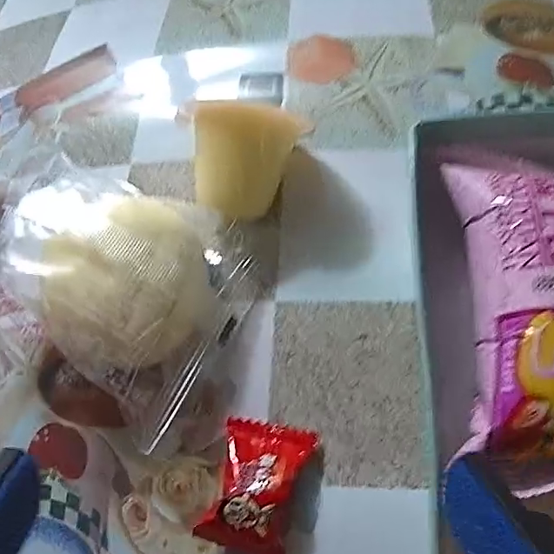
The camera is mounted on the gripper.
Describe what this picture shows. A gripper's blue tips are over a patterned tabletop with a clear-wrapped pale round item, a yellow cup-shaped item, a small red packet and a box holding a pink packet.
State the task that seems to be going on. Packing snacks into a box
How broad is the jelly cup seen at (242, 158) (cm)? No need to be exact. 3 cm
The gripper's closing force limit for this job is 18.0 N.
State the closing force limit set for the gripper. The gripper's closing force limit is 18.0 N.
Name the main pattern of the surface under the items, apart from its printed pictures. Checkered squares
